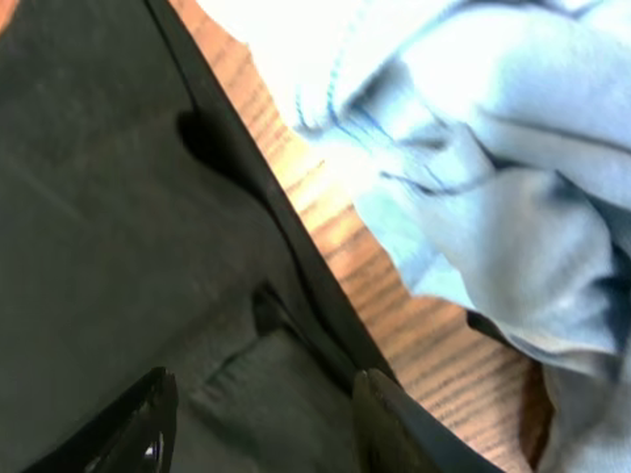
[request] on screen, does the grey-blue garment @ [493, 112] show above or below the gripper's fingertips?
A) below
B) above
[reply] B
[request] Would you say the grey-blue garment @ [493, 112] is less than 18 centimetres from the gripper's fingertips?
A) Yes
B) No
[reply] A
